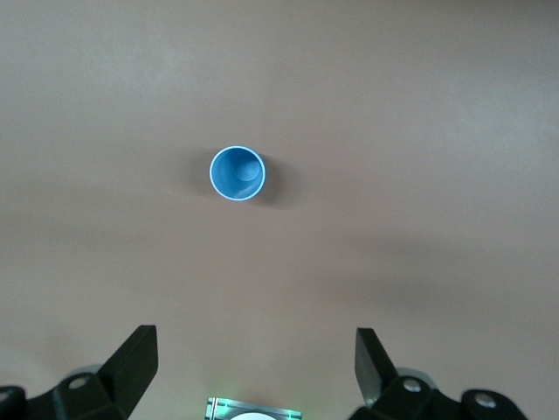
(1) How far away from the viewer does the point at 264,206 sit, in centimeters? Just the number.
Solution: 59.9
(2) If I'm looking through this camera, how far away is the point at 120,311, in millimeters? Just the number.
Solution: 650
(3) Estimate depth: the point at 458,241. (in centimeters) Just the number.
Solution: 60.8
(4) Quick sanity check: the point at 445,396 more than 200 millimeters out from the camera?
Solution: no
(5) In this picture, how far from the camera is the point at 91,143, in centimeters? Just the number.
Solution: 58.0
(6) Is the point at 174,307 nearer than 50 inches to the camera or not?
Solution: yes
